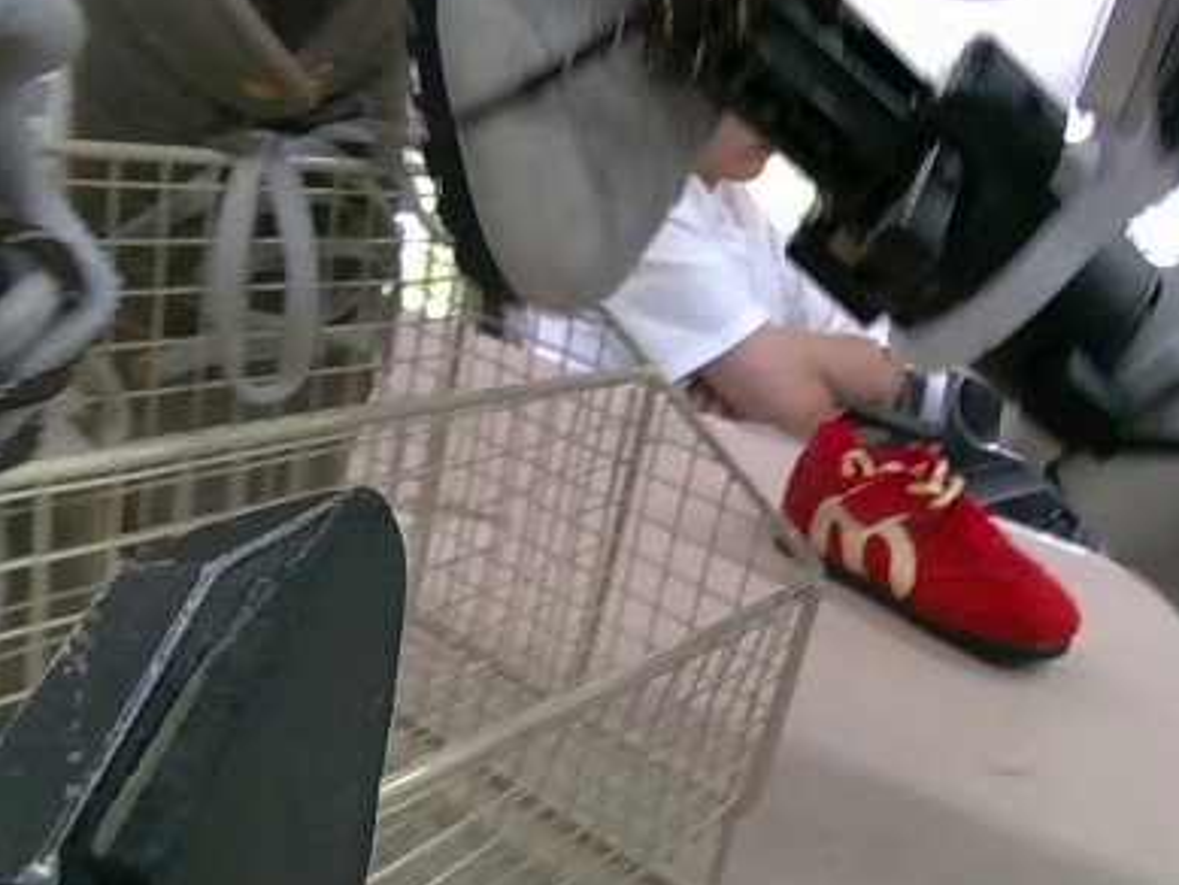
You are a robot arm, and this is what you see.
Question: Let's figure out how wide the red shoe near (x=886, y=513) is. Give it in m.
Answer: 0.065

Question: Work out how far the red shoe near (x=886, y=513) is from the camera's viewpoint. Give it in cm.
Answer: 58.0

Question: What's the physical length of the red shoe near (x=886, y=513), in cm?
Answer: 15.4

